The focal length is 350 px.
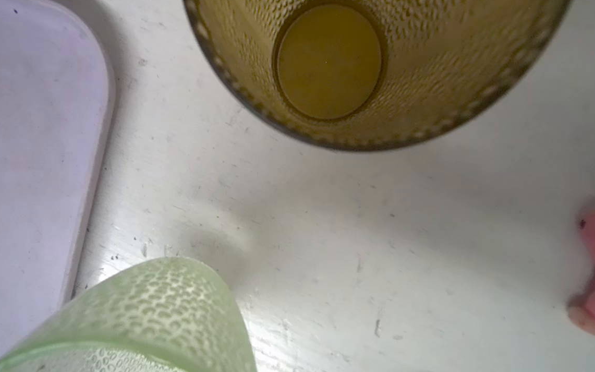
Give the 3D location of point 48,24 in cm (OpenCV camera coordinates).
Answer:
(-11.8, -7.1, 15.9)

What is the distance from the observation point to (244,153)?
0.551ft

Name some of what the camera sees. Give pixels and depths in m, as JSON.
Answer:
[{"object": "worktop", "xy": [356, 240], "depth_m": 0.172}]

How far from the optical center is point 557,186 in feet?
0.564

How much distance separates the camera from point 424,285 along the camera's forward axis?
17.4 cm

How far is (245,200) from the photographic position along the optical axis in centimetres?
17.0

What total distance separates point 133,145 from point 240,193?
0.188 feet

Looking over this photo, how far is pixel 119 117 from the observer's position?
0.165 meters

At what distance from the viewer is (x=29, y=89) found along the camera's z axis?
161 mm

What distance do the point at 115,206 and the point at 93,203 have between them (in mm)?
12

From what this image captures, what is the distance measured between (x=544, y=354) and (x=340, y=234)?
0.363 feet

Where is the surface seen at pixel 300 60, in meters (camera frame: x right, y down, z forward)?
(0.000, -0.052, 0.163)

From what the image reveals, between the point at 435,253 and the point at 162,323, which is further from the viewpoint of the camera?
the point at 435,253

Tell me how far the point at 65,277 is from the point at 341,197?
14.5 cm

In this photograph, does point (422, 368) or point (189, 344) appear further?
point (422, 368)

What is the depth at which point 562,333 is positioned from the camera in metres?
0.176

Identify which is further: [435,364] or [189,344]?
[435,364]

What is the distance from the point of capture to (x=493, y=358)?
17.7cm
